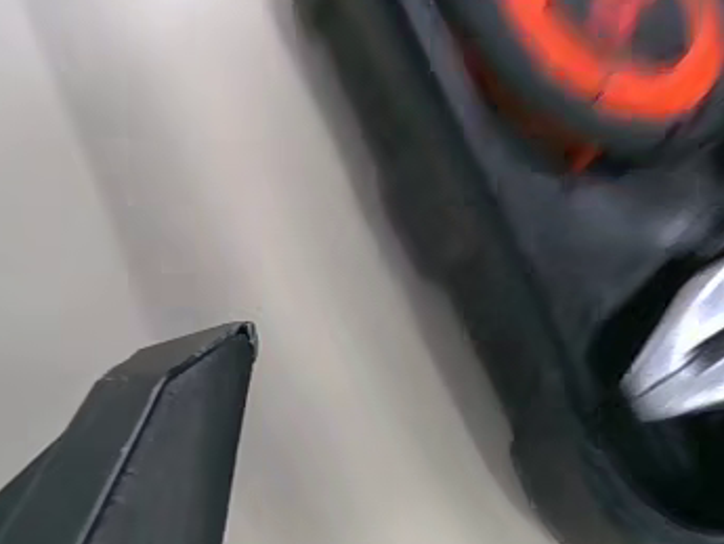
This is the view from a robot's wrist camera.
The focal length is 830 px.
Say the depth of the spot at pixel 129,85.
135 millimetres

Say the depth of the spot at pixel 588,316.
116 millimetres

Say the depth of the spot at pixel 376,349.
132 millimetres

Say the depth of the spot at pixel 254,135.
139 millimetres

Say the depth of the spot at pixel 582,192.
124 millimetres

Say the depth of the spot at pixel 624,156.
130 millimetres

